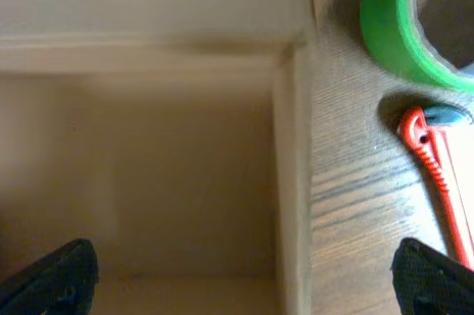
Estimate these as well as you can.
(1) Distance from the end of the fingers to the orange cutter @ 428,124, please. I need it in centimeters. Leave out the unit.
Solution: 14.3
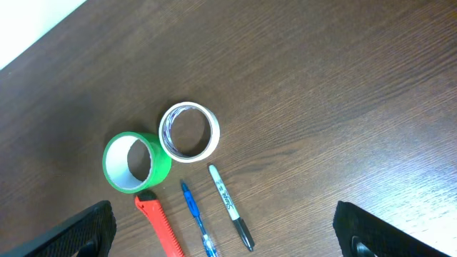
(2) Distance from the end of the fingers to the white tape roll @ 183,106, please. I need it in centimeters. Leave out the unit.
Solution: 27.6
